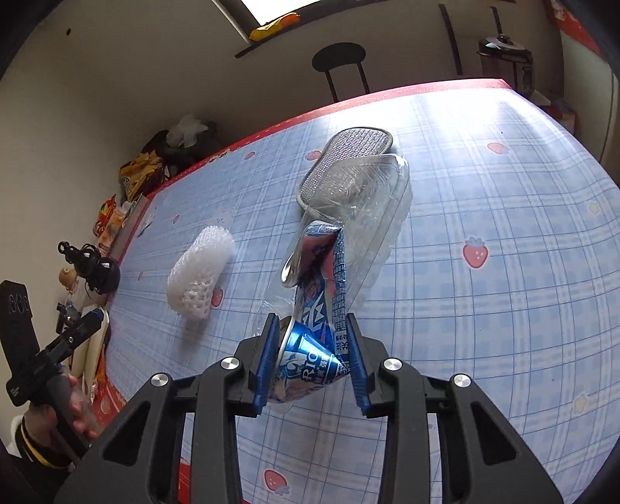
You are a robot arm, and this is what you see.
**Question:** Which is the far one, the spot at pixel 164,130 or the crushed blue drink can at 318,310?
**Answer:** the spot at pixel 164,130

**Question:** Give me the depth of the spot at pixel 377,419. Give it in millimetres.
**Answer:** approx. 147 millimeters

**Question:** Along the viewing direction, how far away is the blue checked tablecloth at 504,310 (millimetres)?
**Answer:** approx. 138 millimeters

